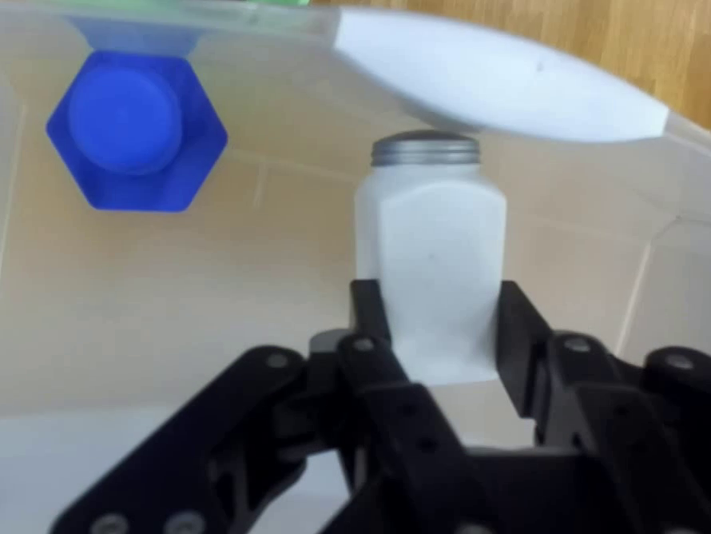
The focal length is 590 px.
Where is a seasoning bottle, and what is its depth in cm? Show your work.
Location: (439, 255)
Endpoints: (355, 258), (503, 258)
Apparent size = 503 - 355 = 148 px
Actual size ≈ 4.0 cm
Depth = focal length · actual size / apparent size = 590 · 4.0 / 148 = 15.9 cm
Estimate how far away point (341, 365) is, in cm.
12.0
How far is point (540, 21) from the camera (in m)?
0.44
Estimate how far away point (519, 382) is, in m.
0.14
